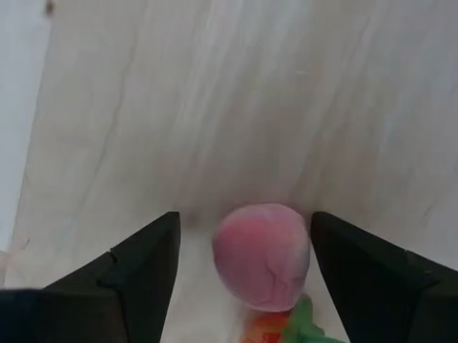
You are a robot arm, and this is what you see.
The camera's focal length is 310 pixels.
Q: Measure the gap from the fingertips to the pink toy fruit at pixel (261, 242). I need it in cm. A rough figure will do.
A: About 2 cm from the pink toy fruit at pixel (261, 242).
